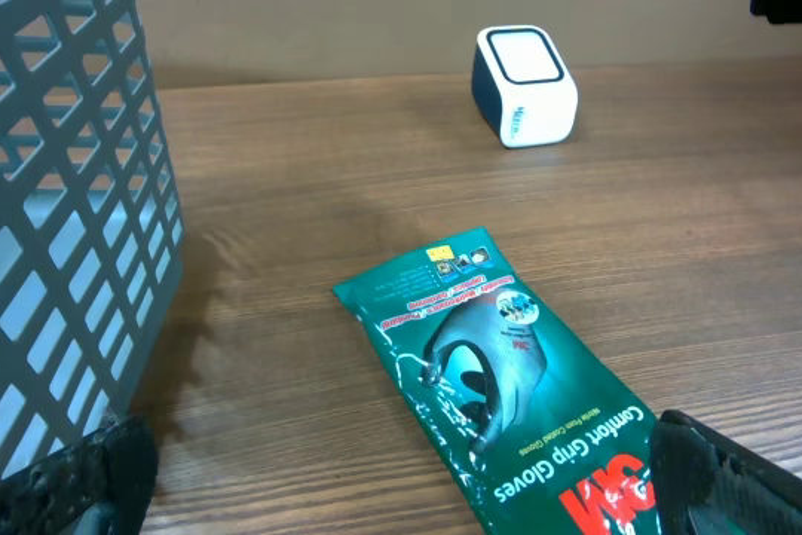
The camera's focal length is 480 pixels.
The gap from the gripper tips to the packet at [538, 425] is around 0.22 m.
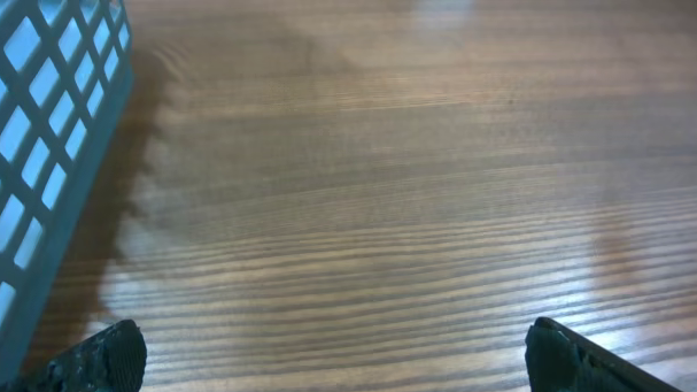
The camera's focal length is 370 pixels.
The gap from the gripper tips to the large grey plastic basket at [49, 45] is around 0.22 m.
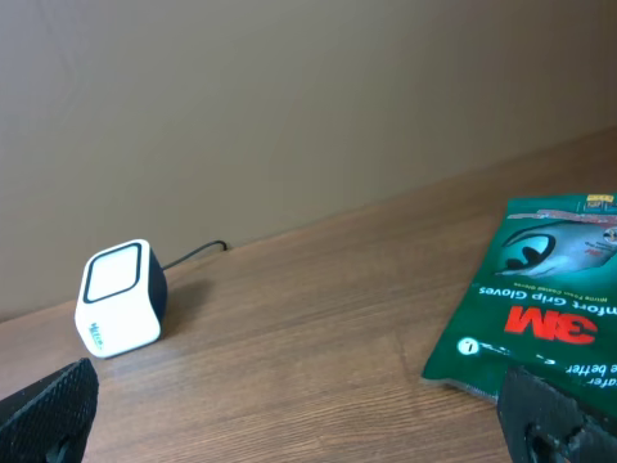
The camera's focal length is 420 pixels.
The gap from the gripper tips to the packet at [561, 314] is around 0.29 m.
